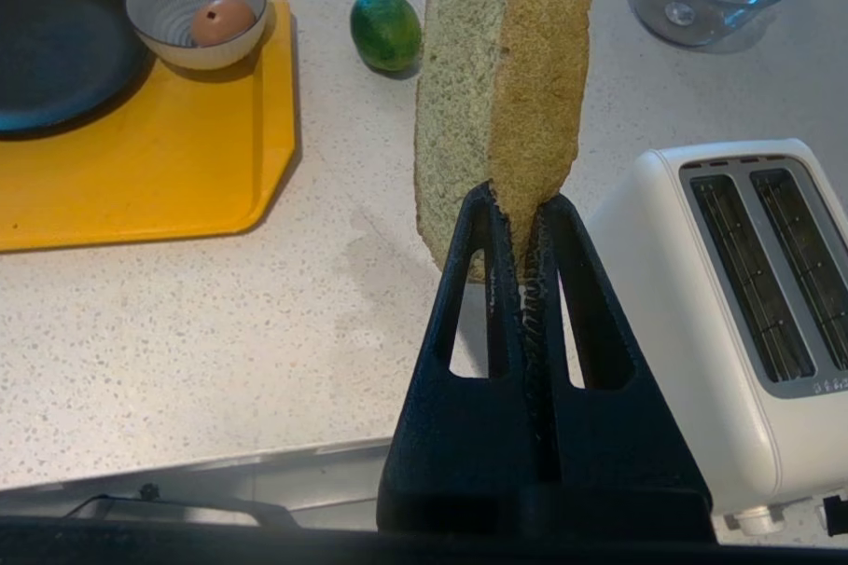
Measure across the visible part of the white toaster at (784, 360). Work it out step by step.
Real size ≈ 21.2 cm
Edges: (689, 146), (841, 488)
Size in the image = sqrt((841 - 689)^2 + (488 - 146)^2) = 374 px
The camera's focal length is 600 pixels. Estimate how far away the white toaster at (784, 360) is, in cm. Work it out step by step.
Depth = focal length * real size / size in the image = 600 * 21.2 / 374 = 34.0 cm
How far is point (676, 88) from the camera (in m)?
0.646
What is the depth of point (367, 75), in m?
0.596
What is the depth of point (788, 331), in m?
0.342
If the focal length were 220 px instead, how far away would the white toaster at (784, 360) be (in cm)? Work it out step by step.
Depth = focal length * real size / size in the image = 220 * 21.2 / 374 = 12.5 cm
